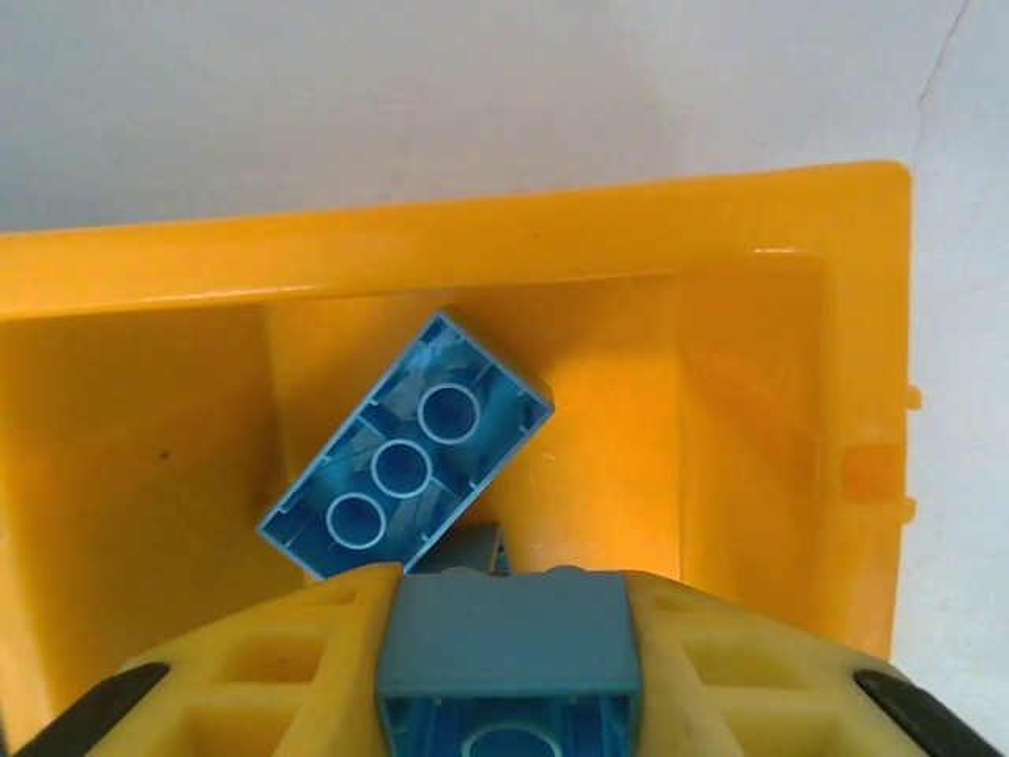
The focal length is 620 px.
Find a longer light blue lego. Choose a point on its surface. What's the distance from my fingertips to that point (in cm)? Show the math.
Where the fingertips would meet: at (510, 600), depth ≈ 9.4 cm
Longer light blue lego: at (409, 450), depth ≈ 12.4 cm
Forward = object depth - fingertip depth = 12.4 - 9.4 = 3.0 cm
Right of the fingertips ≈ -2.0 cm
Down from the fingertips ≈ -1.9 cm
Distance = √(forward² + right² + down²) = √(3.0² + (-2.0)² + (-1.9)²) = 4.1 cm
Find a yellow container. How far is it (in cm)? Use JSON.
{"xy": [757, 363], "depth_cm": 9.5}
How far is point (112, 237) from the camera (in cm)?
7.1
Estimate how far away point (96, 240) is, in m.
0.071
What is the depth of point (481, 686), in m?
0.069
